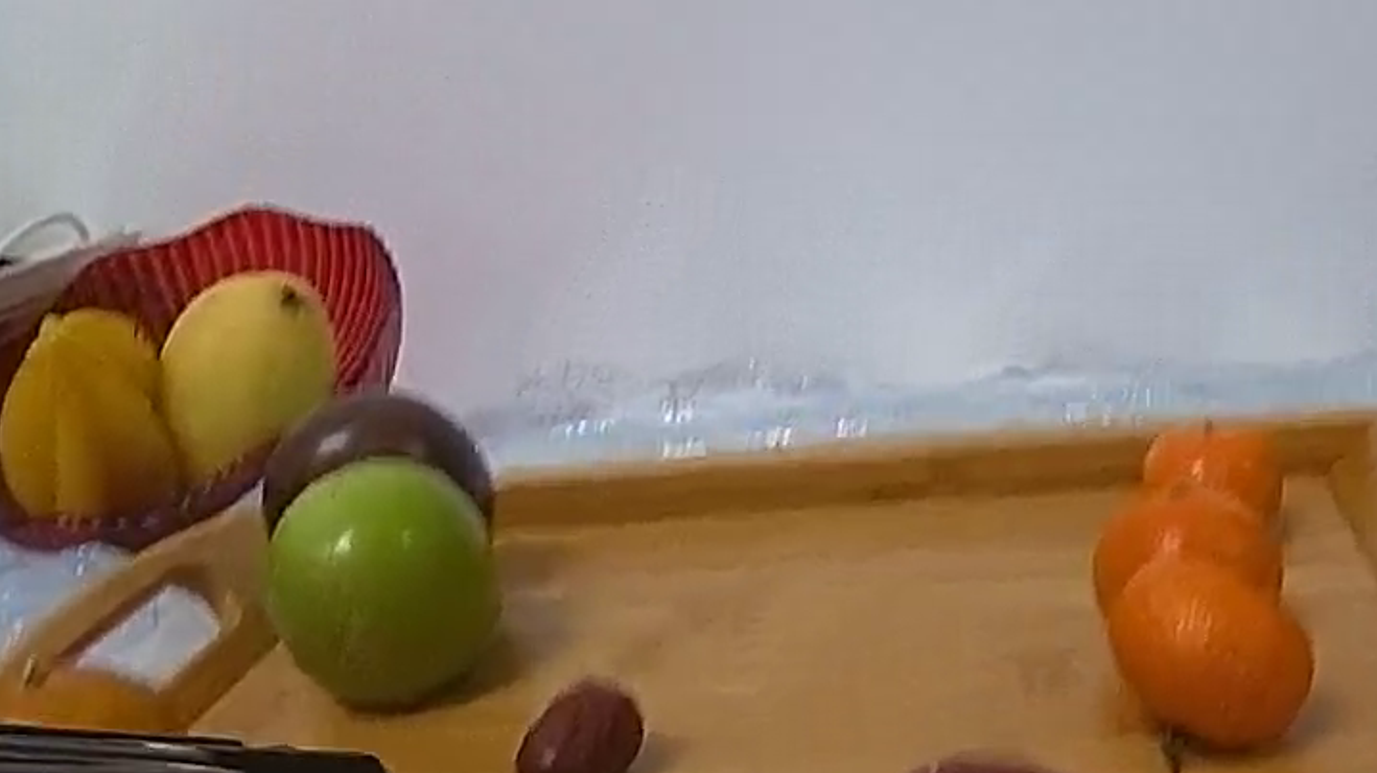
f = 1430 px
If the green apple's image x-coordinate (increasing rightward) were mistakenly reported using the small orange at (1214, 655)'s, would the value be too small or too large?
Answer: too large
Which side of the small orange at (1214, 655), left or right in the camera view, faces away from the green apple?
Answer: right
